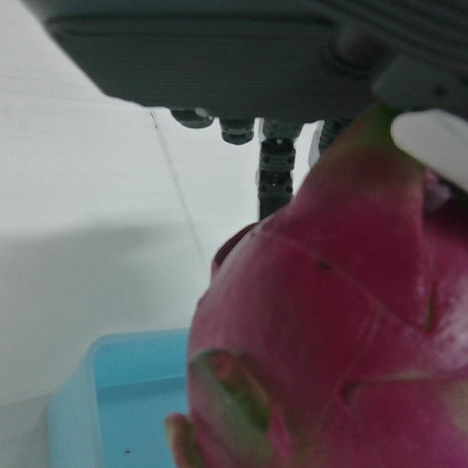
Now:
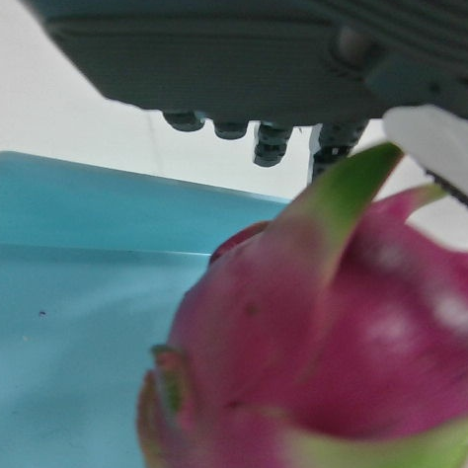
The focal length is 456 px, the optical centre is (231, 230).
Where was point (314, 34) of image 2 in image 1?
on the gripper
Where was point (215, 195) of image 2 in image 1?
hidden
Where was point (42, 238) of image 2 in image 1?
[122, 380]
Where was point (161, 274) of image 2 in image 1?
hidden
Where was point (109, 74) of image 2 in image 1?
on the gripper
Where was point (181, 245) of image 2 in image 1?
hidden
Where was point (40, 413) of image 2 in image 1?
out of view
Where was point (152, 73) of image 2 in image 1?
on the gripper
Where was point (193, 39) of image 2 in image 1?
on the gripper
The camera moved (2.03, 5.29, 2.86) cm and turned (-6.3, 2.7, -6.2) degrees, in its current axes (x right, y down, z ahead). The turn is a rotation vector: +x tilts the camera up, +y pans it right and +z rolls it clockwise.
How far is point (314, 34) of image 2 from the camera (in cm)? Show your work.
Match in image 1: it moves with the camera, so can't triangulate
Estimated depth ≈ 7.5 cm
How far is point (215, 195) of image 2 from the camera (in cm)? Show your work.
Match in image 1: hidden, so can't triangulate
Estimated depth ≈ 26.8 cm
